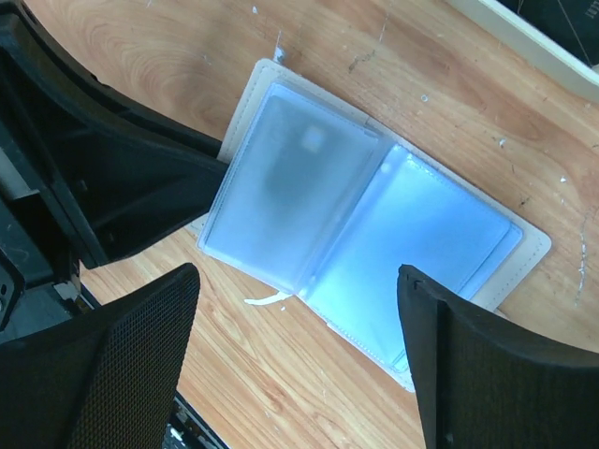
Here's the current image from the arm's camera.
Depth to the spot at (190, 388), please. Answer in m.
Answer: Around 0.28 metres.
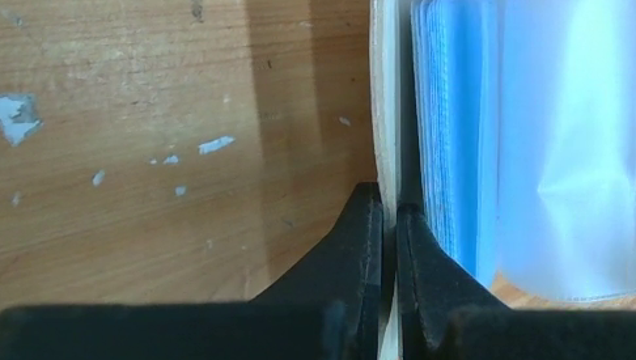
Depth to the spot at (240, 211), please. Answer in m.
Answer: Around 0.15 metres.
